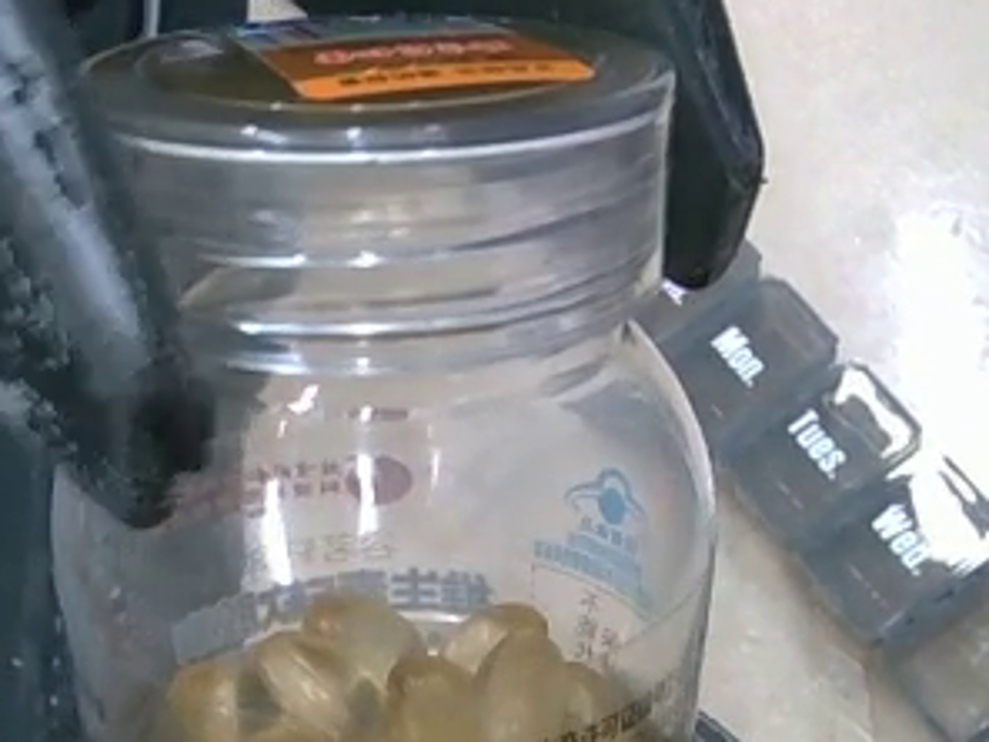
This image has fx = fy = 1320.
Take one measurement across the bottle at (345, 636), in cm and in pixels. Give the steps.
Real size ≈ 4.7 cm
Endpoints: (71, 636), (699, 636)
Size in pixels = 699 − 71 = 628 px
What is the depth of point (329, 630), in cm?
8.7
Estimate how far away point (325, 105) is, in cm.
7.5
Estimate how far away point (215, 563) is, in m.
0.087
